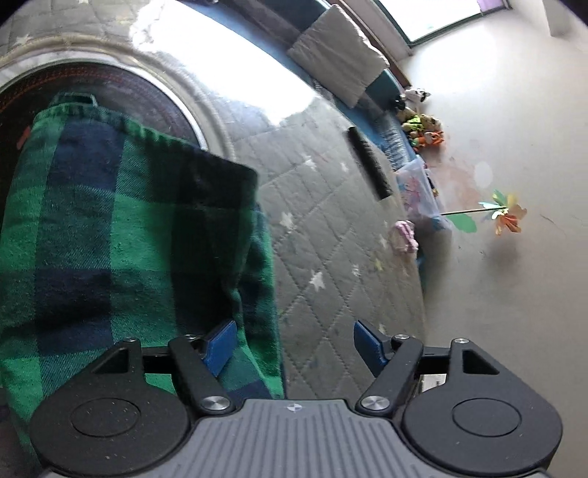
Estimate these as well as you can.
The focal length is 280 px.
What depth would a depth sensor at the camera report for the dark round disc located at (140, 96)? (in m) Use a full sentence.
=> The estimated depth of the dark round disc located at (140, 96) from the camera is 0.190 meters.
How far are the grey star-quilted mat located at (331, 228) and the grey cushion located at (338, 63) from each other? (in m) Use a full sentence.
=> distance from the grey star-quilted mat located at (331, 228) to the grey cushion located at (338, 63) is roughly 1.552 meters
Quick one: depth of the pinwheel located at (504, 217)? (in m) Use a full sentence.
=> The pinwheel located at (504, 217) lies at roughly 1.145 meters from the camera.
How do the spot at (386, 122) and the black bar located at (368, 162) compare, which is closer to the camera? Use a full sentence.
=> When the spot at (386, 122) and the black bar located at (368, 162) are compared by distance to the camera, the closer is the black bar located at (368, 162).
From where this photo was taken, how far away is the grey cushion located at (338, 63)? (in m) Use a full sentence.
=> Seen from the camera, the grey cushion located at (338, 63) lies at a depth of 1.352 meters.
